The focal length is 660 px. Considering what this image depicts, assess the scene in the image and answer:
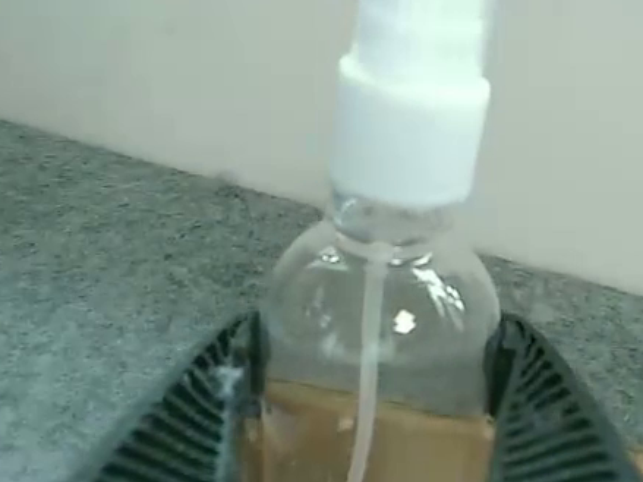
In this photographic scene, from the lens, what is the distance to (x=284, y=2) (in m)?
0.276

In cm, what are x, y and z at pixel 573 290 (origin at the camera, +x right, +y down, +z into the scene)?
(10.3, 2.0, 26.3)

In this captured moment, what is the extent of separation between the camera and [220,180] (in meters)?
0.328

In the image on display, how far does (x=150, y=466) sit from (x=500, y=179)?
213 mm

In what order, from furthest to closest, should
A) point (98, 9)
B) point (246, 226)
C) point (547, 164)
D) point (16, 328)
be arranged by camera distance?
point (98, 9)
point (246, 226)
point (547, 164)
point (16, 328)

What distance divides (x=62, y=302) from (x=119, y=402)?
5.7 centimetres

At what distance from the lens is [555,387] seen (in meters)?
0.100

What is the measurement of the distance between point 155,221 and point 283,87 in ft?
0.267

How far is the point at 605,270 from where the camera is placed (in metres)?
0.269

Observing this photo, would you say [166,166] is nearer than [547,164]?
No

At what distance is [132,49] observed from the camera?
32.1cm

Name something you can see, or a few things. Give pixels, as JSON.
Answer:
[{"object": "clear bottle", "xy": [383, 293]}]

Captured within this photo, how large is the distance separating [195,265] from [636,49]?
186 millimetres

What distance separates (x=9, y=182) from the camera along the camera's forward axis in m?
0.317

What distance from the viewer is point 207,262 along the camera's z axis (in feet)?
0.891

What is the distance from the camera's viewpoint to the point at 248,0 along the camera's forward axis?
28.3cm

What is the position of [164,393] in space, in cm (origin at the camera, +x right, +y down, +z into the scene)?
(-2.3, 2.2, 10.0)

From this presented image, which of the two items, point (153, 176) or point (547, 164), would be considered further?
point (153, 176)
